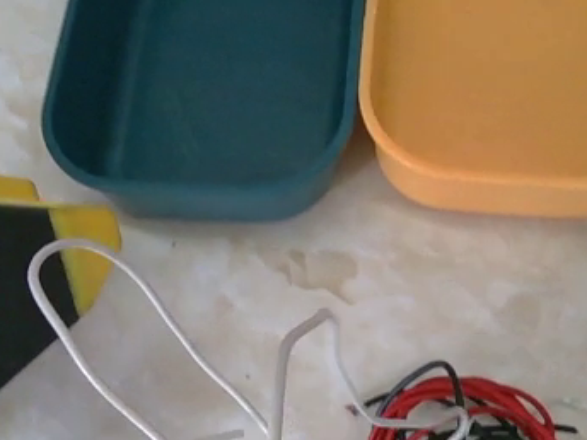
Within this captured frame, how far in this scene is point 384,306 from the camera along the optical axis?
36.0cm

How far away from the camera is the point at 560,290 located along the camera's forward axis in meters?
0.35

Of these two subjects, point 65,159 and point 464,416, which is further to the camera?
point 65,159

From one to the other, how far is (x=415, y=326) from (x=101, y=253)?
196 mm

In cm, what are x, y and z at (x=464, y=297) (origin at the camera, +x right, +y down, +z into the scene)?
(9.1, 4.2, 35.8)

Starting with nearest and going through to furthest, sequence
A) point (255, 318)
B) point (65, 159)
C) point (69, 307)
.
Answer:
point (69, 307)
point (65, 159)
point (255, 318)

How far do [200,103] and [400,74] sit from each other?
0.12m

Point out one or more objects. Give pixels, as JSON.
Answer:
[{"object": "white cable", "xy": [74, 348]}]

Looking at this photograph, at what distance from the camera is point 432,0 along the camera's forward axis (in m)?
0.43

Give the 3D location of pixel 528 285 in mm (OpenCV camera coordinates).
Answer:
(123, 35, 358)

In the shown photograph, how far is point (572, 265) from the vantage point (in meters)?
0.36

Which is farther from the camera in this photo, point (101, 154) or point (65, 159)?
point (101, 154)

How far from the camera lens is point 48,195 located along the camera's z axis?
406mm

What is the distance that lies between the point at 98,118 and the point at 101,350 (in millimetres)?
138

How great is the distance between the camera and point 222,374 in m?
0.35

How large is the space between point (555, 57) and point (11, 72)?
34.6 centimetres

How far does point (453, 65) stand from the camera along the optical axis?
0.41 meters

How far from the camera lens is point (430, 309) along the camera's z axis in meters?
0.36
